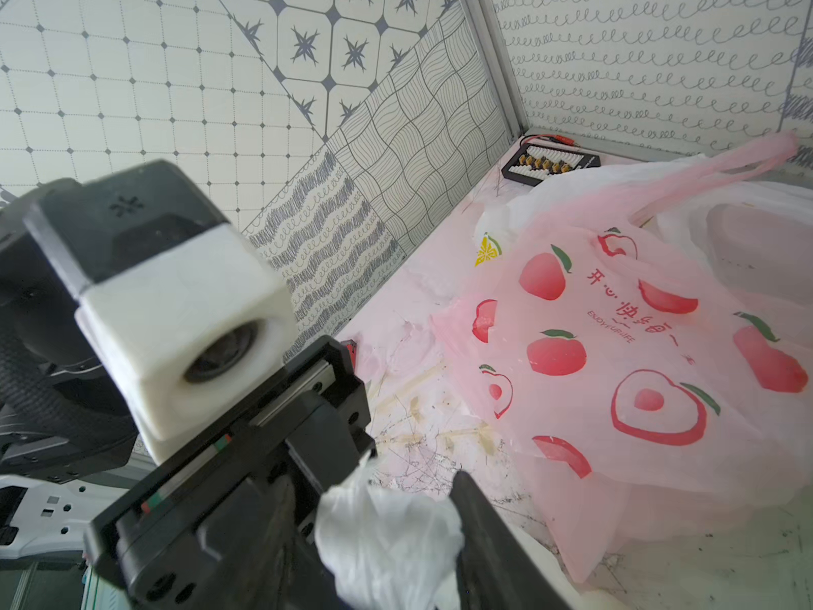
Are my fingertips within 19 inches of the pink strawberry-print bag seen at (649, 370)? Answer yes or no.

yes

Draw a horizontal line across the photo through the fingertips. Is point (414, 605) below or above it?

below

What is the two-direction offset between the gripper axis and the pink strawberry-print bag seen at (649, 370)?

right 9.8 inches, down 3.9 inches

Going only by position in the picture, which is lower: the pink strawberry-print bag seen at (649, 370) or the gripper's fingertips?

the gripper's fingertips

